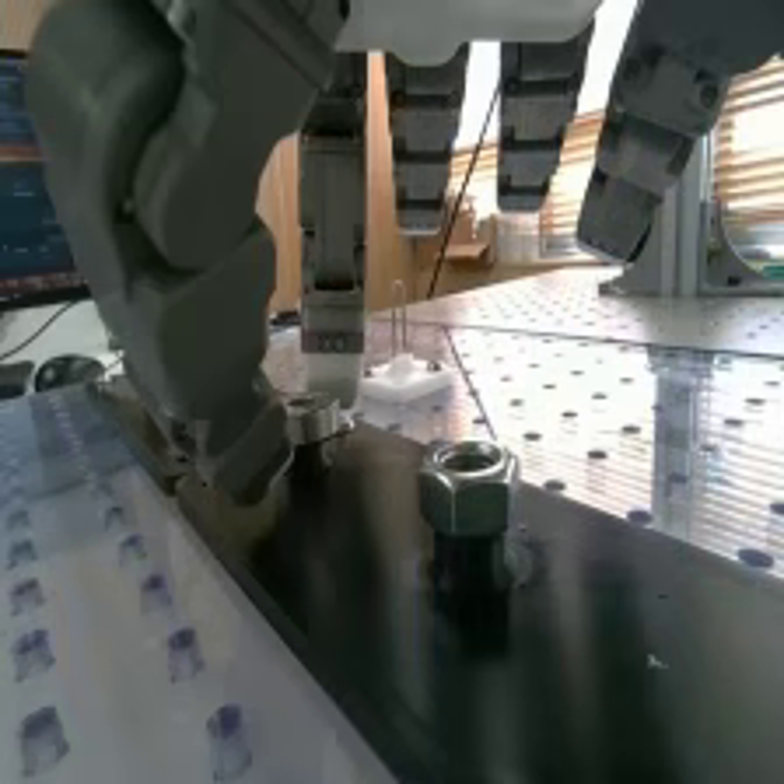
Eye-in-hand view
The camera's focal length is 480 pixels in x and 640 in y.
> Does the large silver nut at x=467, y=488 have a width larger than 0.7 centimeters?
yes
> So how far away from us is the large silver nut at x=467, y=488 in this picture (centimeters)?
8.9
